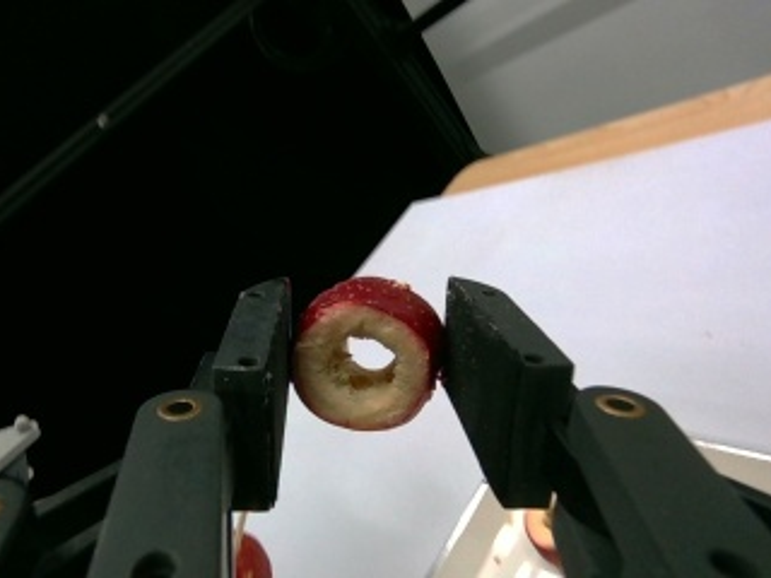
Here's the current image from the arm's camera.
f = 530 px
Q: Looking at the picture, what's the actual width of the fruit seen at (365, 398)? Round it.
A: 1 inch
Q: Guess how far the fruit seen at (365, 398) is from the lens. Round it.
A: 3 inches
